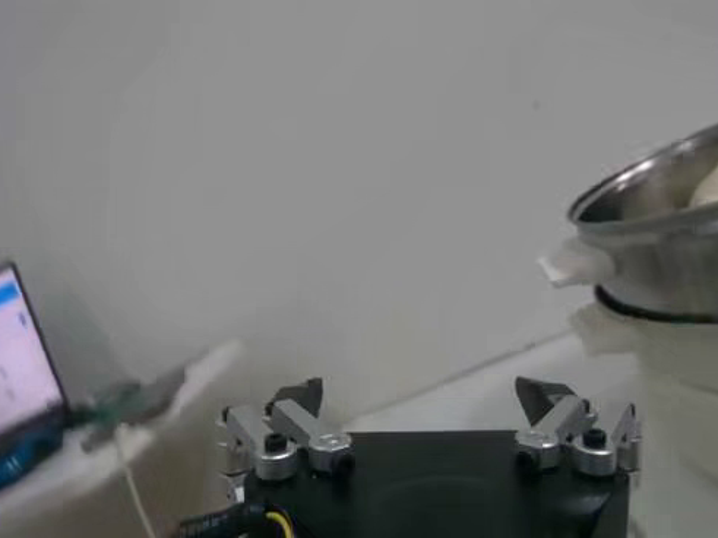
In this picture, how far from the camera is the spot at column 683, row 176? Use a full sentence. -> The spot at column 683, row 176 appears at a camera distance of 445 mm.
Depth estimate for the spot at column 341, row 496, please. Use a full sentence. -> The spot at column 341, row 496 appears at a camera distance of 141 mm.
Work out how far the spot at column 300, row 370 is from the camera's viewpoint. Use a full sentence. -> The distance between the lens and the spot at column 300, row 370 is 783 mm.
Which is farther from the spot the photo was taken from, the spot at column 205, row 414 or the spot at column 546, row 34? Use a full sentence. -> Between the spot at column 205, row 414 and the spot at column 546, row 34, the object deeper in the scene is the spot at column 205, row 414.
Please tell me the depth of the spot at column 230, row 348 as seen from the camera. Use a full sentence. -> The spot at column 230, row 348 has a depth from the camera of 678 mm.
